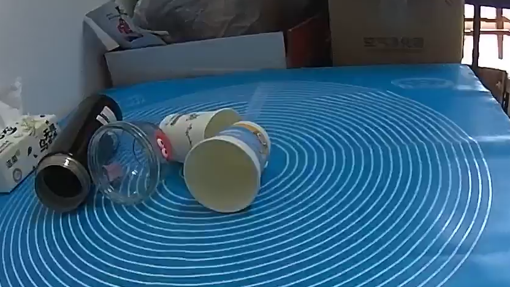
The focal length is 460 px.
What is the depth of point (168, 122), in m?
0.473
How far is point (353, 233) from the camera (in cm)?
37.2
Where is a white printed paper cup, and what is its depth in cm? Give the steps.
Pixel: (222, 168)
Edge pixels: (188, 153), (261, 174)
Size in the image = sqrt((261 - 188)^2 + (174 - 153)^2) = 76 px
Actual size ≈ 6.9 cm
Depth = focal length * actual size / size in the image = 460 * 6.9 / 76 = 41.8 cm
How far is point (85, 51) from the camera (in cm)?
77.1
